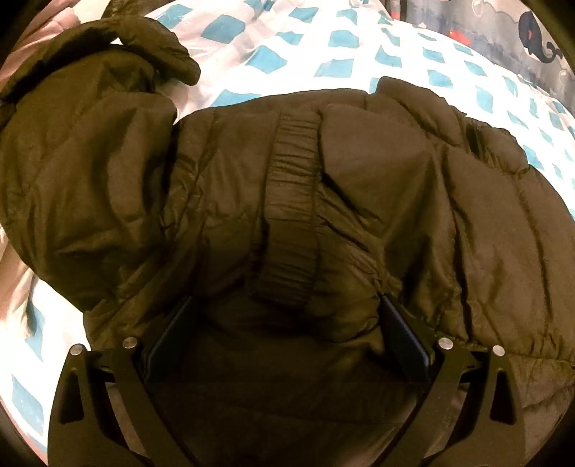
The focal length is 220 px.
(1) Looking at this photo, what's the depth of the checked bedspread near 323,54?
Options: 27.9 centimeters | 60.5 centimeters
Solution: 27.9 centimeters
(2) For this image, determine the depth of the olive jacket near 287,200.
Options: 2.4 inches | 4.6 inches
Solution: 4.6 inches
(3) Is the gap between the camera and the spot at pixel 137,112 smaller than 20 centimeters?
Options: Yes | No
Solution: Yes
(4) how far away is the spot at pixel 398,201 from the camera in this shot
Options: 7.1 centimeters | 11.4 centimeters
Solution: 11.4 centimeters
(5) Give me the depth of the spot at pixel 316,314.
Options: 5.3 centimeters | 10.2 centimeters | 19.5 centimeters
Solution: 10.2 centimeters
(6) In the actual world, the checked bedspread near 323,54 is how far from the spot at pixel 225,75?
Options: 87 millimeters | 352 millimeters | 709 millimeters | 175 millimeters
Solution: 175 millimeters
